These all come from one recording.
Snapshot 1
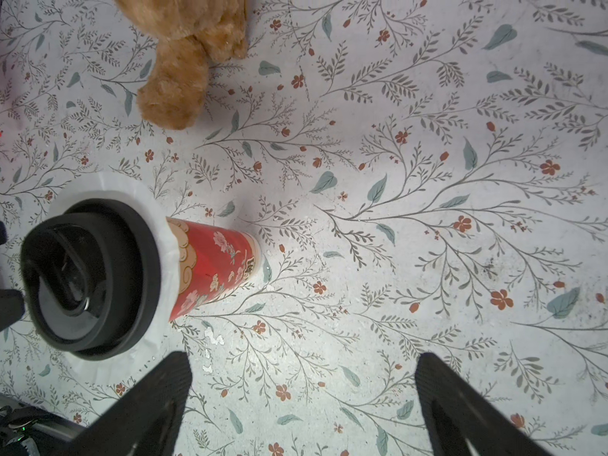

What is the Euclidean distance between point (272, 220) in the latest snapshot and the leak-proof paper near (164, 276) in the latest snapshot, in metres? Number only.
0.178
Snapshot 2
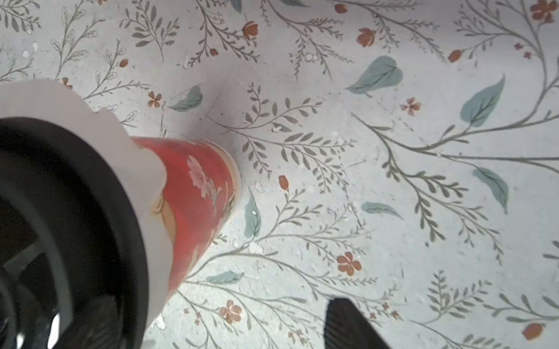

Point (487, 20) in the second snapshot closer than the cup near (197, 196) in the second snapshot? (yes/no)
No.
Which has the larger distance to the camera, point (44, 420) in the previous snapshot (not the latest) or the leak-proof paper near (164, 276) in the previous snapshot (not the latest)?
point (44, 420) in the previous snapshot (not the latest)
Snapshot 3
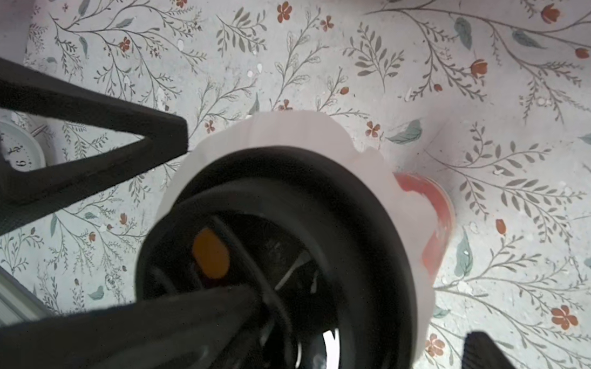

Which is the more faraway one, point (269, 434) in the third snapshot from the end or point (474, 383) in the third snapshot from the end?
point (269, 434) in the third snapshot from the end
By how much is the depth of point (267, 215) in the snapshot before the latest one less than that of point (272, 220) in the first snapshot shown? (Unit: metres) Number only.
0.045
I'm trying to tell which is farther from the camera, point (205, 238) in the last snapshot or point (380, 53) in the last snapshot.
point (380, 53) in the last snapshot
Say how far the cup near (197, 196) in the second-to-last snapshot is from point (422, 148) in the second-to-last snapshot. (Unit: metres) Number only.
0.149
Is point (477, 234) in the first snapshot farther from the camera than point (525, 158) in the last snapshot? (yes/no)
Yes.
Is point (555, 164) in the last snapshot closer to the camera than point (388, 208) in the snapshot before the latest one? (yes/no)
Yes.
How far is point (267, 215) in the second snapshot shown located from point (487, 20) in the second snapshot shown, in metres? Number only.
0.180
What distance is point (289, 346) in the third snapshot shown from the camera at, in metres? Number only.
0.101
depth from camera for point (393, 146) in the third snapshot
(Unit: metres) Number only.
0.270
